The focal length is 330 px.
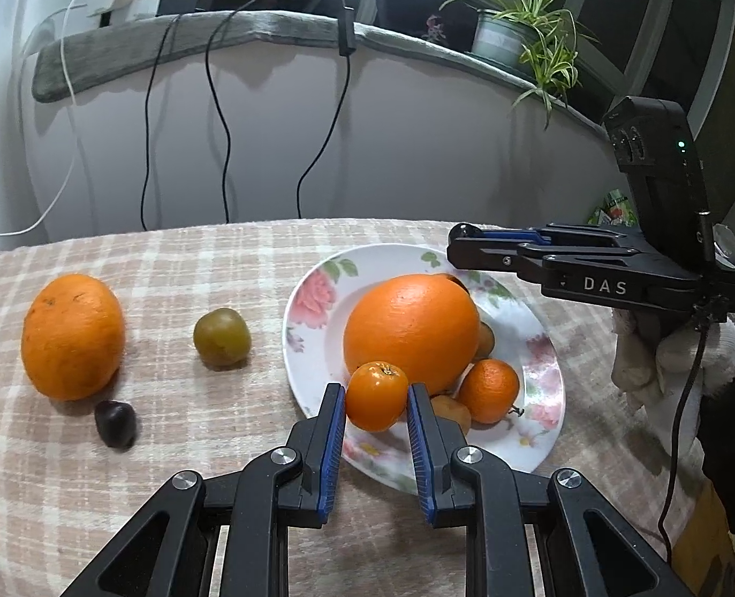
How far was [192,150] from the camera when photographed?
0.359m

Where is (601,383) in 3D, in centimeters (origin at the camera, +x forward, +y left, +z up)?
(23.2, -20.9, -7.4)

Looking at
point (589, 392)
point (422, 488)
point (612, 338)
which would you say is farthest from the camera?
point (612, 338)

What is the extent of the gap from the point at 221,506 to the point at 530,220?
76.1 centimetres

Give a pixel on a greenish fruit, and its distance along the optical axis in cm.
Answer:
[221,336], 16.3 cm

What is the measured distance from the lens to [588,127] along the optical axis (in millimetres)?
503

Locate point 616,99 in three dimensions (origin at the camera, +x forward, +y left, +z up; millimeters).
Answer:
(1244, -1447, 1197)

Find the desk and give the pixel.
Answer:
(116, 488)

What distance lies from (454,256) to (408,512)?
0.147m

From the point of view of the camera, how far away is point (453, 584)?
111 mm

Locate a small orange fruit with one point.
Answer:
[376, 396]

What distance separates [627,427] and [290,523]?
279 mm

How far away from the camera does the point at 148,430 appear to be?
136 millimetres

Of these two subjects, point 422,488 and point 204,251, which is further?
point 204,251

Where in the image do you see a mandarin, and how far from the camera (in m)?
(488, 391), 0.161 m

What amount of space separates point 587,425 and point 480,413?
11.6 centimetres

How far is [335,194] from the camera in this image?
1.606ft

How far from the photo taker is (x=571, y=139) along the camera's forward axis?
52.0 cm

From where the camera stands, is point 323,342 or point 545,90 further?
point 545,90

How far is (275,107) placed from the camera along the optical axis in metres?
0.358

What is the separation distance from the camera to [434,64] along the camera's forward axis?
366mm
